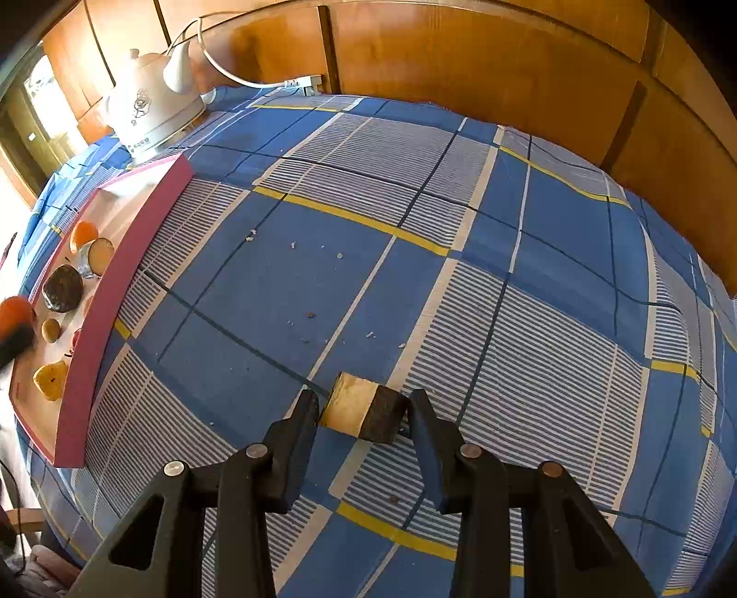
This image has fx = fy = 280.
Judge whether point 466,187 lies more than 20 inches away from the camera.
nope
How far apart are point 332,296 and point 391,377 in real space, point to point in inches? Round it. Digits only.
2
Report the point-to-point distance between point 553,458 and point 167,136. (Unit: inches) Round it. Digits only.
21
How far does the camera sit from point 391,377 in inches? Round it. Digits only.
6
